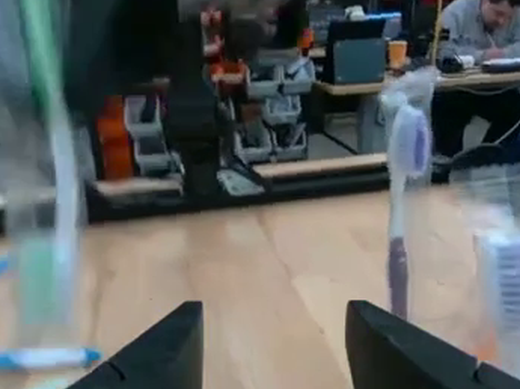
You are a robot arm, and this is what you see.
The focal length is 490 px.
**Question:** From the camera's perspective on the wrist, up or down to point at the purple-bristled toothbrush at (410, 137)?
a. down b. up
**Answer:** b. up

